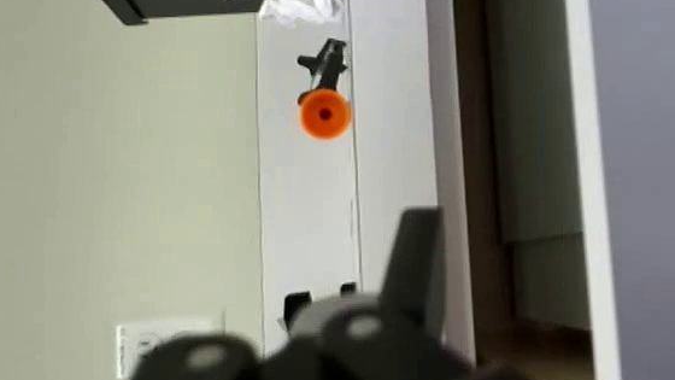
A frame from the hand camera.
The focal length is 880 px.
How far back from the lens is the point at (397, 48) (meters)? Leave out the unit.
0.429
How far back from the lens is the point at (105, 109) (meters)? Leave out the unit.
1.087
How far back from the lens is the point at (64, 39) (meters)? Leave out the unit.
1.091
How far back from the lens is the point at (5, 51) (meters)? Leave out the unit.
1.086
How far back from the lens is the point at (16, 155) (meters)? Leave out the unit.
1.076
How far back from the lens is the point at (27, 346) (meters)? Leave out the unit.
1.058
